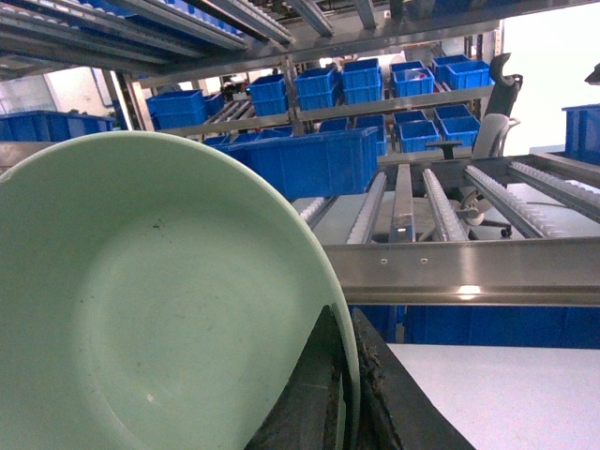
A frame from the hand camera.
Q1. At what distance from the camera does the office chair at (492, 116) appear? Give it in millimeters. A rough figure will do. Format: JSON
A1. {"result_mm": 1533}

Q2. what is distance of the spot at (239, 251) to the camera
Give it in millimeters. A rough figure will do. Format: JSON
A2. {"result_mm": 125}

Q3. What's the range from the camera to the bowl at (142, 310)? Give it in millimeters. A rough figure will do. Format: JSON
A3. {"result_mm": 137}

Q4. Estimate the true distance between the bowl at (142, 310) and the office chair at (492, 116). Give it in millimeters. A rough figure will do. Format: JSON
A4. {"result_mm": 1696}

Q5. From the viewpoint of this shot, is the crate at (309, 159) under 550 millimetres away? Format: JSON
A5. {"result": false}

